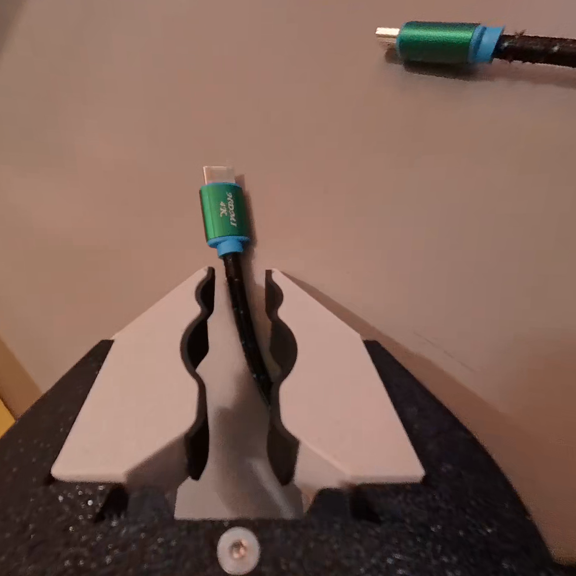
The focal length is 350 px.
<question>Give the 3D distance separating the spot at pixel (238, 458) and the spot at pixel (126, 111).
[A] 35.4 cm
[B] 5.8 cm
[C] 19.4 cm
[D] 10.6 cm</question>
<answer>[C] 19.4 cm</answer>
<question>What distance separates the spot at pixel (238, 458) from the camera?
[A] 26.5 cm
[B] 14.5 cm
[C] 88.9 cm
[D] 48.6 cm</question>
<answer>[B] 14.5 cm</answer>
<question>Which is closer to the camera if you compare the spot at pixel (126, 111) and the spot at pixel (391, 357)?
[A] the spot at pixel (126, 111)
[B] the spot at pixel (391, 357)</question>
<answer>[B] the spot at pixel (391, 357)</answer>
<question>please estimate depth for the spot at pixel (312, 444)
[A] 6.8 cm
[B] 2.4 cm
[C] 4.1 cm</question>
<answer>[A] 6.8 cm</answer>
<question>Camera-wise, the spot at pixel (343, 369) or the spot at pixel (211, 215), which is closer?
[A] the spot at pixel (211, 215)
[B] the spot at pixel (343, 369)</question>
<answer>[B] the spot at pixel (343, 369)</answer>
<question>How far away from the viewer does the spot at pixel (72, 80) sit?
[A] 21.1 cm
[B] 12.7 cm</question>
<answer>[A] 21.1 cm</answer>
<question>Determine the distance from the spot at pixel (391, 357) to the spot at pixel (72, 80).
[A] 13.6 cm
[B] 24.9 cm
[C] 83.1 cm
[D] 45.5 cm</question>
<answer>[B] 24.9 cm</answer>
